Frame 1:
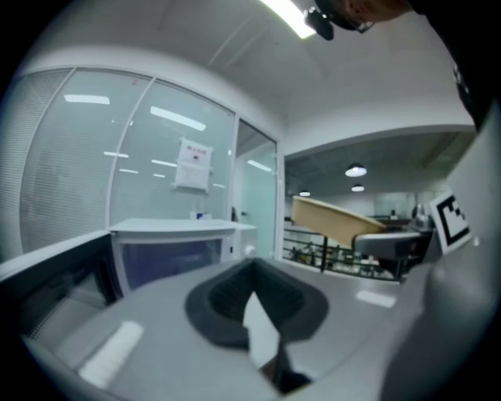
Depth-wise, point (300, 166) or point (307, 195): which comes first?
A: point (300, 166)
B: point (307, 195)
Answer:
A: point (300, 166)
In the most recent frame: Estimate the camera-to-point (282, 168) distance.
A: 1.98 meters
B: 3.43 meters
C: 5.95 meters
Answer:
A: 1.98 meters
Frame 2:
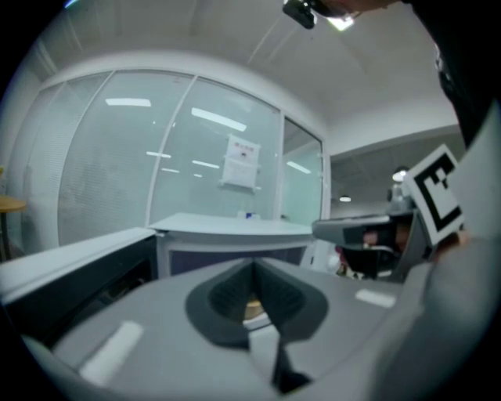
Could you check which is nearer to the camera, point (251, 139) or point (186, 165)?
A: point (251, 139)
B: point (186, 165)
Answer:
B: point (186, 165)
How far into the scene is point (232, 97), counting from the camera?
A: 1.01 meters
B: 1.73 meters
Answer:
A: 1.01 meters
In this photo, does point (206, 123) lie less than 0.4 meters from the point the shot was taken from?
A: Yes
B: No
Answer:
B: No
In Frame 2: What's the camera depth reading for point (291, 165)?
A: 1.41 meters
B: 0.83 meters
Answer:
A: 1.41 meters
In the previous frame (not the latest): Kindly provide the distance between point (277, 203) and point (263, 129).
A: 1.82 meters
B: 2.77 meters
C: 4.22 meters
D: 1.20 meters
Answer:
D: 1.20 meters
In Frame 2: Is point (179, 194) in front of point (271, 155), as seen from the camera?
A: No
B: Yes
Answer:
B: Yes
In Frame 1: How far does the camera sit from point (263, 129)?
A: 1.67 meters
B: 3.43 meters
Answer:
A: 1.67 meters
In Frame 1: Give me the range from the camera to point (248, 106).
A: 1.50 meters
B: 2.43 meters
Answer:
A: 1.50 meters
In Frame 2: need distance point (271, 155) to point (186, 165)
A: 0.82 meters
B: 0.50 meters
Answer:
A: 0.82 meters
